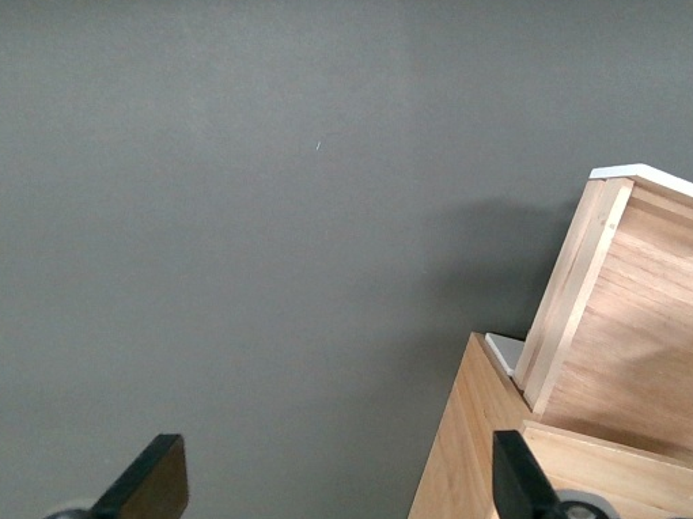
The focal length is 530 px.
How far does the surface at (688, 222) lie from the point of view of this shot? (Unit: millimeters) Roughly is fine. Roughly 399 millimetres from the viewpoint.
How much is the distance from the surface at (688, 222) to the surface at (38, 458)? (Unit: millimeters) Roughly is fine. Around 715 millimetres.
What depth does the camera see the surface at (648, 36) at? (Unit: millimeters) Roughly is fine. Somewhere near 500 millimetres.
Give me the range from the camera to the surface at (673, 150). (Unit: millimeters) Roughly is fine. 519 millimetres from the camera.
